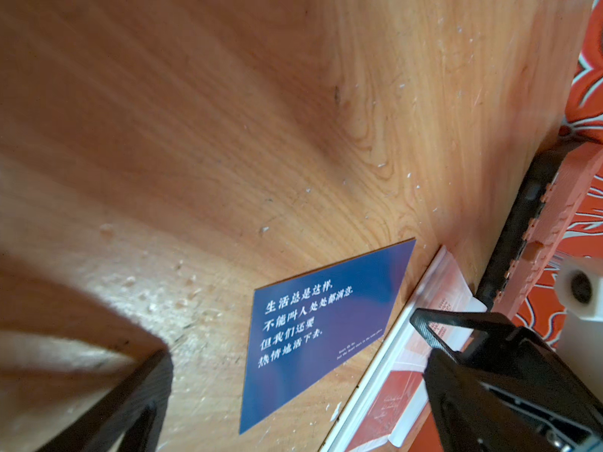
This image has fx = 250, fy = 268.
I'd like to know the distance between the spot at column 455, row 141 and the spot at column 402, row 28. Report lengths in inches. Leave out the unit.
4.0

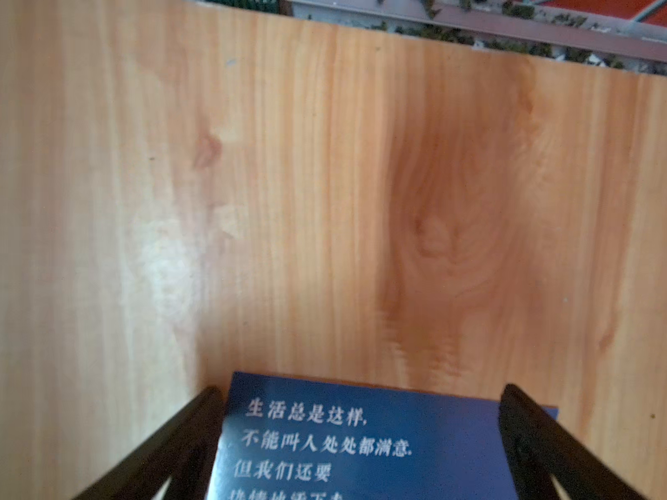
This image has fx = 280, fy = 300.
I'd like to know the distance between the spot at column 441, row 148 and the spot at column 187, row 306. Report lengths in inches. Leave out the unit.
4.0

